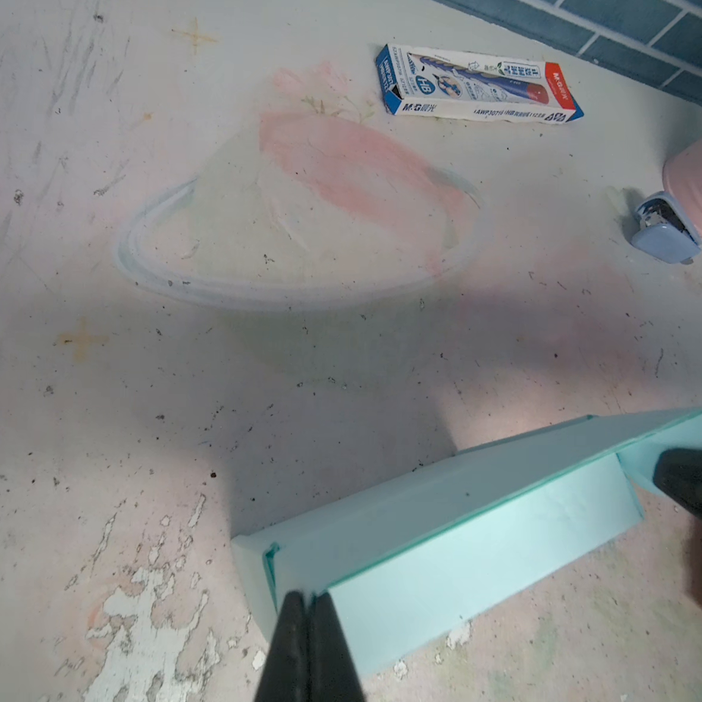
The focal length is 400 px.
13 cm of clearance, enough for the box at 436,83?
Yes
The small blue sharpener, length end to end?
About 6 cm
What's the spatial distance between the small blue sharpener at 666,237 and the box at 436,83?
About 24 cm
Work out how far the box at 436,83 is from the camera's viewpoint.
About 32 cm
